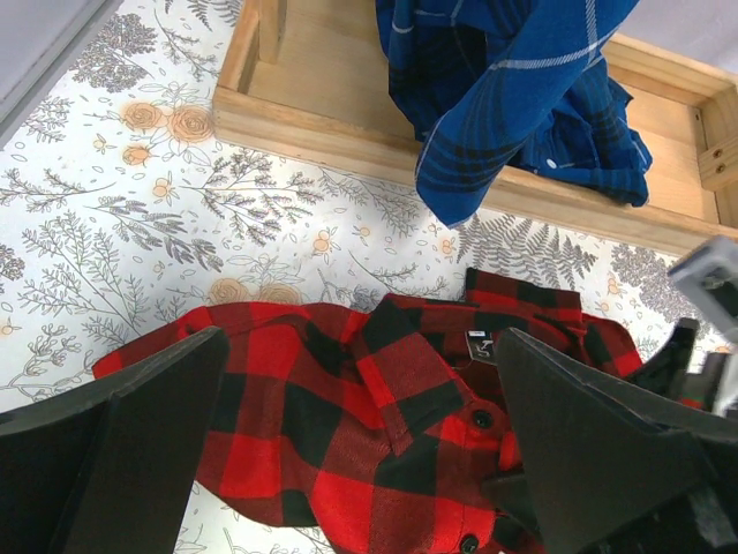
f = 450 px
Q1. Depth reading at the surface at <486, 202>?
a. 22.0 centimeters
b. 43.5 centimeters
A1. b

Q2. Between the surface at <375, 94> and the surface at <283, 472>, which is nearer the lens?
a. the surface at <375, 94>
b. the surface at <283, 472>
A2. b

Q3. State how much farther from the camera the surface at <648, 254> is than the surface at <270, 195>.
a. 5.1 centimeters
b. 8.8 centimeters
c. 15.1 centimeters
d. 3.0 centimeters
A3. b

